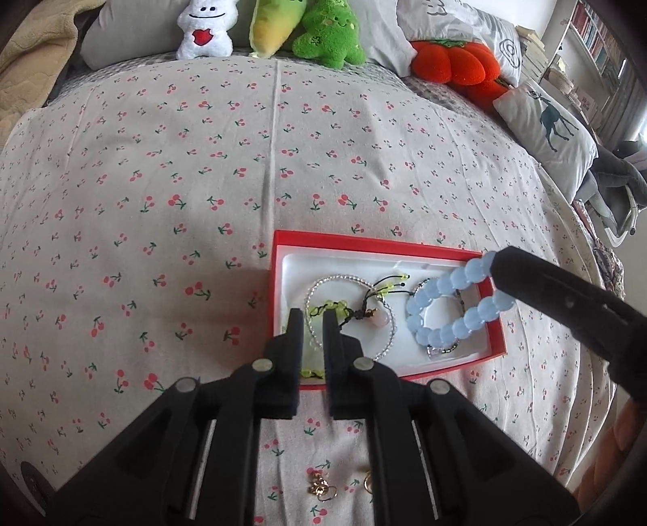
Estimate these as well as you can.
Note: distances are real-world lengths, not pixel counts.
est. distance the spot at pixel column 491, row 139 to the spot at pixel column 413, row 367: 0.49 meters
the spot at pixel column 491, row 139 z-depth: 0.37 meters
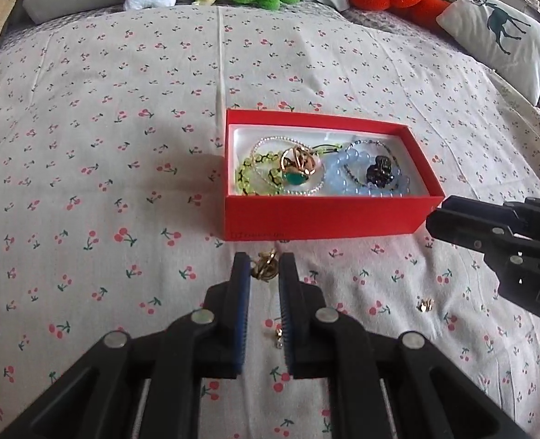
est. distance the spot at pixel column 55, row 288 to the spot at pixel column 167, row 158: 0.15 meters
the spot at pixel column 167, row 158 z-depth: 0.24 meters
